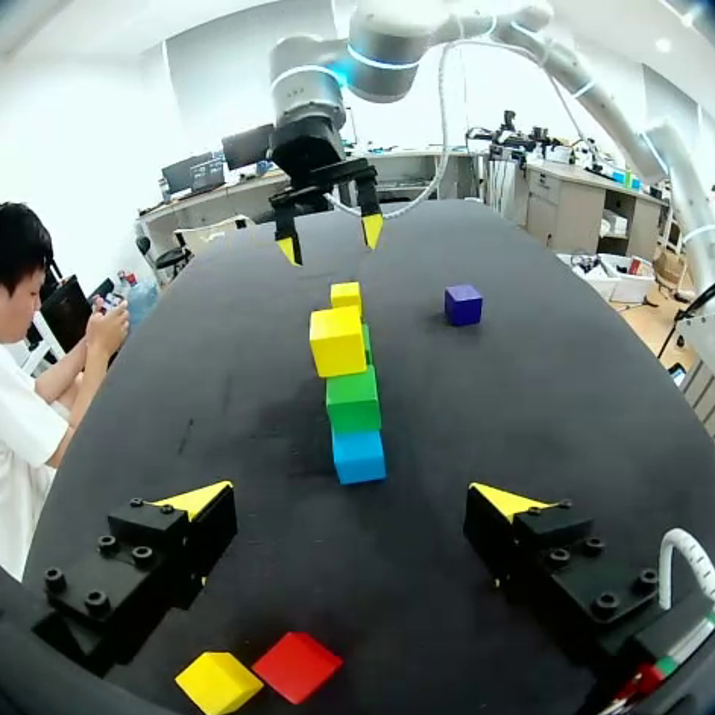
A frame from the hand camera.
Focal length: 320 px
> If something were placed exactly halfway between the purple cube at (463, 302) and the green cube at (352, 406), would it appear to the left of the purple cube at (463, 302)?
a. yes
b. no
a. yes
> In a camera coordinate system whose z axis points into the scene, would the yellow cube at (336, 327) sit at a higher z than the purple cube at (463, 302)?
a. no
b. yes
a. no
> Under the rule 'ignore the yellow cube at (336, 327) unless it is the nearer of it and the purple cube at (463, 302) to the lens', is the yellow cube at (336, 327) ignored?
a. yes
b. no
b. no
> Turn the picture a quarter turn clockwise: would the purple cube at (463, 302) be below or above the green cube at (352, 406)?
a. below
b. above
a. below
